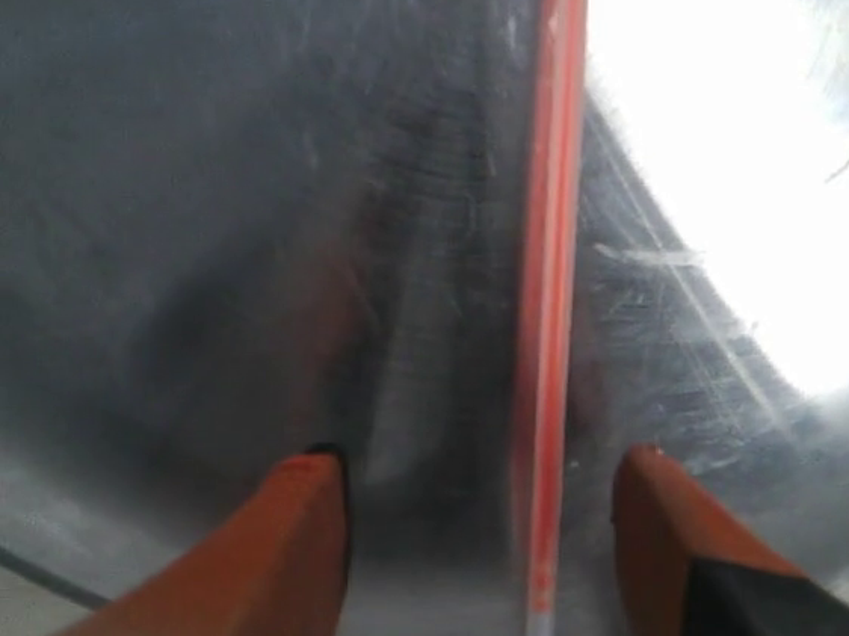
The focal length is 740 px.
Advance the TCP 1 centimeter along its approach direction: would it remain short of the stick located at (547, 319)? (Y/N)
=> Y
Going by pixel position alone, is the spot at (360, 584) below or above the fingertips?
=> Below
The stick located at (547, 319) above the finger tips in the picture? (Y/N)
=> Y
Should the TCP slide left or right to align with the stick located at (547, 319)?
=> Right
